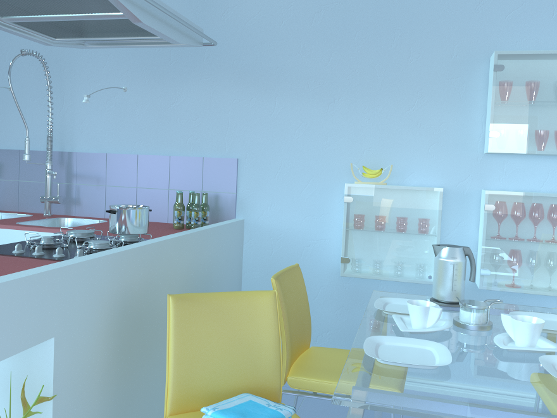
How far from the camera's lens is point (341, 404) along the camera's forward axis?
1.22 m

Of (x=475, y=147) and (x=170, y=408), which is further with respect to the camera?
(x=475, y=147)

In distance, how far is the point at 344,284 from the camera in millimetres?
2894

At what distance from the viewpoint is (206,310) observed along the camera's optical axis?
5.47 ft

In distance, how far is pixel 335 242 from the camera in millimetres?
2892

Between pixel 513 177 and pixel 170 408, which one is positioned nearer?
pixel 170 408

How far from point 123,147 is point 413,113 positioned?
62.6 inches

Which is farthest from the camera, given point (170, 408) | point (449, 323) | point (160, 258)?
point (160, 258)

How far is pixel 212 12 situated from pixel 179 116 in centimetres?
59

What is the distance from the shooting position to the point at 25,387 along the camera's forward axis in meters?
1.47

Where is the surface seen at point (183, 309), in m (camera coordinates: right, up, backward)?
(-0.28, -0.29, -1.63)

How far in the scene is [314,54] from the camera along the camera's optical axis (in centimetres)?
286

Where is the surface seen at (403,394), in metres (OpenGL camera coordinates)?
(0.28, -0.41, -1.27)

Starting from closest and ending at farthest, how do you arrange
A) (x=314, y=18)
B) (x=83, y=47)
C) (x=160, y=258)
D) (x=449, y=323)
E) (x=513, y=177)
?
1. (x=449, y=323)
2. (x=160, y=258)
3. (x=83, y=47)
4. (x=513, y=177)
5. (x=314, y=18)

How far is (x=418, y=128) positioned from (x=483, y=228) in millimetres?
572

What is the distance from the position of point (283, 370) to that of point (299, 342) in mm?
206

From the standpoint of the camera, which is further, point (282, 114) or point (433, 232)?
point (282, 114)

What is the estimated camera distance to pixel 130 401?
1.87 metres

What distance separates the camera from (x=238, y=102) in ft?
9.75

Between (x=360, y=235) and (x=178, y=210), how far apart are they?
902mm

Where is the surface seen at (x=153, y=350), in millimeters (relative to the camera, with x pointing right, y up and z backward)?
(-450, -509, -2018)

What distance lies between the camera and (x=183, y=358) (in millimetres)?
1609

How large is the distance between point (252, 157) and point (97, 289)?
58.7 inches
